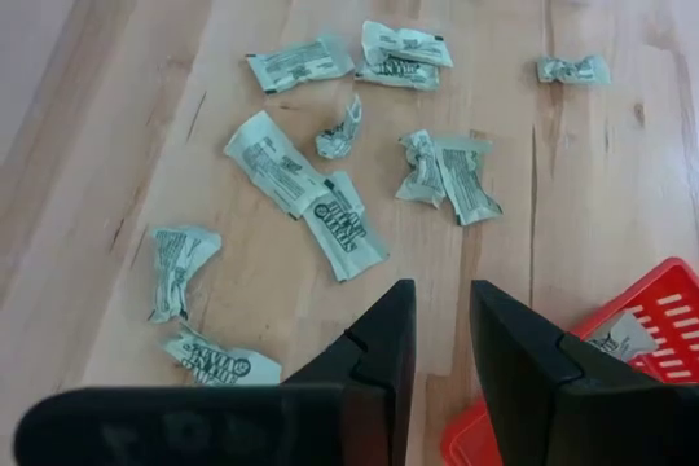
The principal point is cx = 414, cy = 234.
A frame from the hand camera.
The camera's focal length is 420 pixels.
from the fingertips to the packet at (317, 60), what's the x, y, z offset in cm? axes are x right, y down, z forward. -> (-7.1, -12.7, 15.9)
